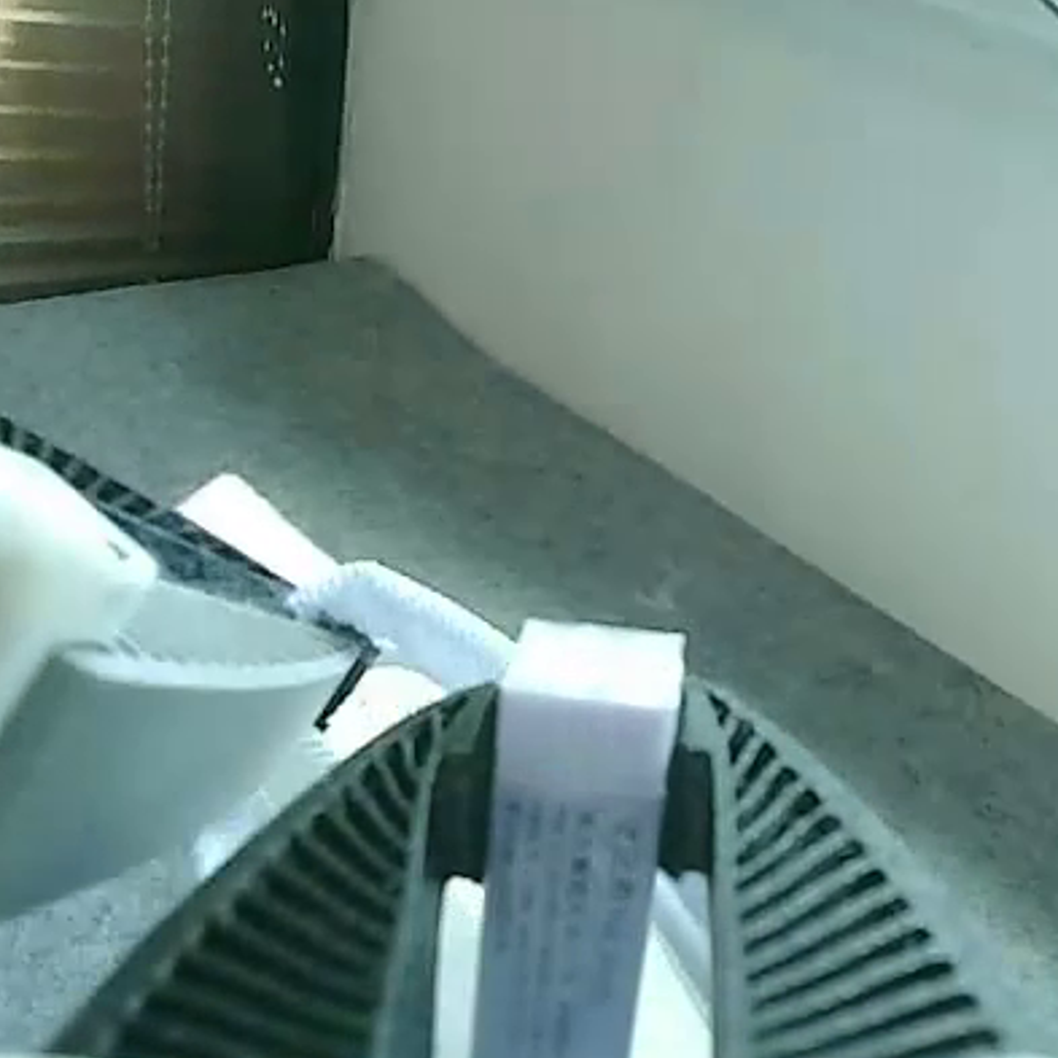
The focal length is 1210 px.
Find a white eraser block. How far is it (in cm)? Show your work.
Location: (563, 878)
Endpoints: (487, 874), (653, 891)
Apparent size = √((653 − 487)² + (891 − 874)²) = 167 px
True size ≈ 1.6 cm
Depth = focal length × true size ÷ apparent size = 1210 × 1.6 ÷ 167 = 11.6 cm
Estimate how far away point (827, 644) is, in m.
0.483
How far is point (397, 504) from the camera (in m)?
0.512
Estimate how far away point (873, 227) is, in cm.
47.5
